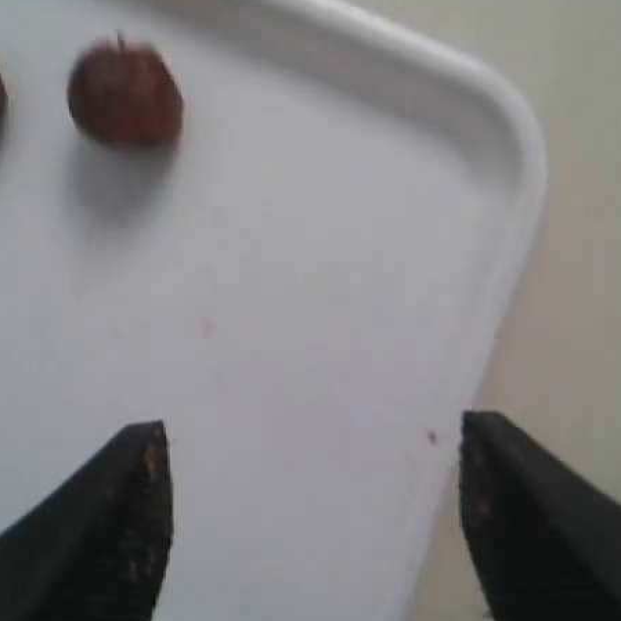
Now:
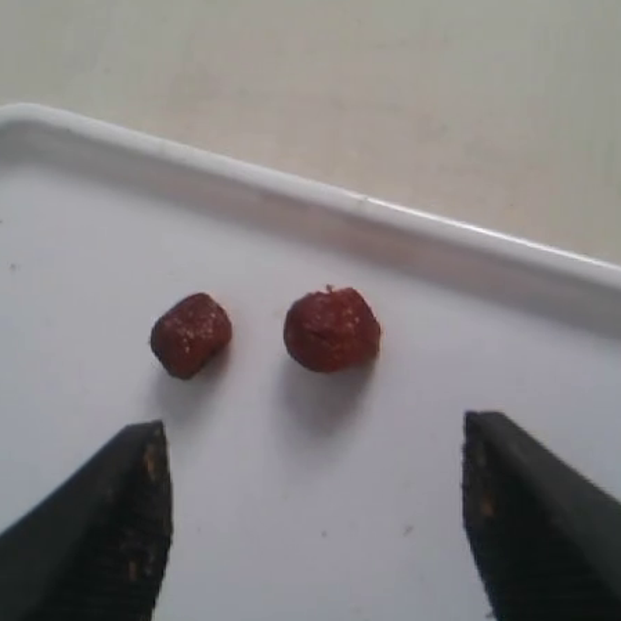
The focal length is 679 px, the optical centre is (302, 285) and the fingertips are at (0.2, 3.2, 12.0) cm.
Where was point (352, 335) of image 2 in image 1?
[150, 103]
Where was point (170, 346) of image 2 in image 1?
out of view
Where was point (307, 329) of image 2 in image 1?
[97, 92]
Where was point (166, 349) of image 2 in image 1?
out of view
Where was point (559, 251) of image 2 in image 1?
[374, 22]
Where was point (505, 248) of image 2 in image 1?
[320, 14]
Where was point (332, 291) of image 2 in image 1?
[125, 45]
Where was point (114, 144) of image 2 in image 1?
out of view
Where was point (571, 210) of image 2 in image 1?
out of view
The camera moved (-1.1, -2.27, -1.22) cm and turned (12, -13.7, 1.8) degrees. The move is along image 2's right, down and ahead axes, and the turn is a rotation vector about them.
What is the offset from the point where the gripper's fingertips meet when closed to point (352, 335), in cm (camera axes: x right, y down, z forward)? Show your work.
Same point in image 1: (150, 103)
Lens distortion: small
With the camera's turn undone = (150, 103) rotated by (-12, 13.7, -1.8) degrees = (314, 255)
Disparity in y = 255 − 335 = -80 px
Pixels from centre = 255 − 285 = -30 px
Depth = (focal length × move down − pixels from centre × move ahead) ÷ disparity = (679 × (-2.27) − (-30) × (-1.22)) ÷ (-80) = (-1541.33 − 36.6) ÷ (-80) = -1577.93 ÷ (-80) = 19.7 cm
Right of the camera = (x − centre x) × depth ÷ focal length = (352 − 302) × 19.7 ÷ 679 = 1.5 cm
Down from the camera = (y − centre y) × depth ÷ focal length = (335 − 285) × 19.7 ÷ 679 = 1.5 cm
Offset = (right, down, depth) − fingertips = (1.5, 1.5, 19.7) − (0.2, 3.2, 12.0) = (1.3, -1.7, 7.7) cm
Between the fingers? no
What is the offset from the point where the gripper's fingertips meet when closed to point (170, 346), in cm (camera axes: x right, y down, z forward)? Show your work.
Same point in image 1: out of view, so can't triangulate
Depth ≈ 20.2 cm
Right of the camera = (x − centre x) × depth ÷ focal length = (170 − 302) × 20.2 ÷ 679 = -3.9 cm
Down from the camera = (y − centre y) × depth ÷ focal length = (346 − 285) × 20.2 ÷ 679 = 1.8 cm
Offset = (right, down, depth) − fingertips = (-3.9, 1.8, 20.2) − (0.2, 3.2, 12.0) = (-4.1, -1.4, 8.2) cm
Between the fingers? no
